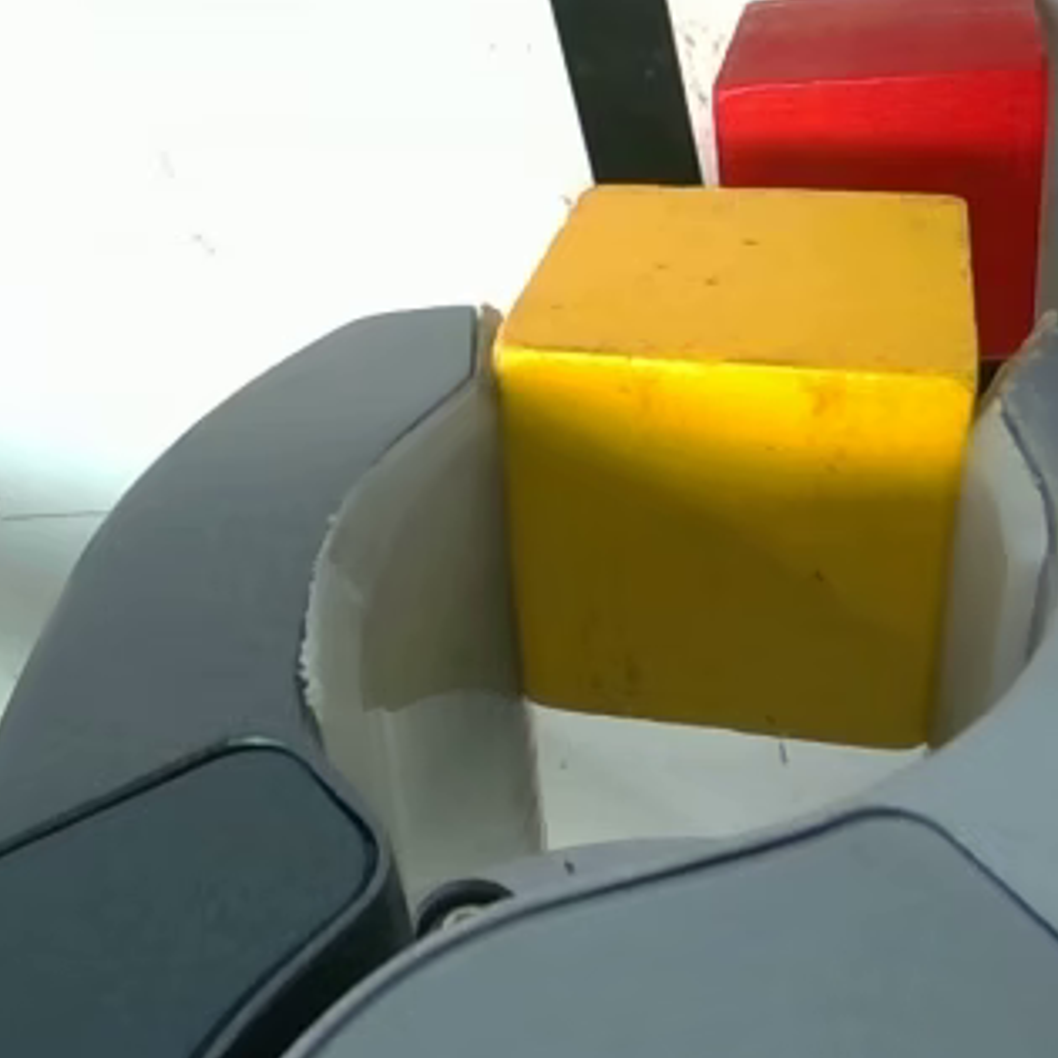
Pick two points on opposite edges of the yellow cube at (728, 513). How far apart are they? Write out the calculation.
Physical size ≈ 5.0 cm
Endpoints: (719, 724), (743, 190)
Apparent size = √((743 − 719)² + (724 − 190)²) = 535 px
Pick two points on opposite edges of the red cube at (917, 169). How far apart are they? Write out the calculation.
Physical size ≈ 3.9 cm
Endpoints: (720, 169), (1042, 169)
Apparent size = 1042 − 720 = 322 px
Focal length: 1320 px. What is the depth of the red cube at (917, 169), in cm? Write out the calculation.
Distance from the camera = focal length × physical size ÷ apparent size = 1320 × 3.9 ÷ 322 = 16.0 cm
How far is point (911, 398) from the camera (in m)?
0.10
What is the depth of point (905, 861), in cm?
6.1
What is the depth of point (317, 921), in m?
0.07
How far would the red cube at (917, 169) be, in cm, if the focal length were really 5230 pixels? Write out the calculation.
Distance from the camera = focal length × physical size ÷ apparent size = 5230 × 3.9 ÷ 322 = 63.3 cm
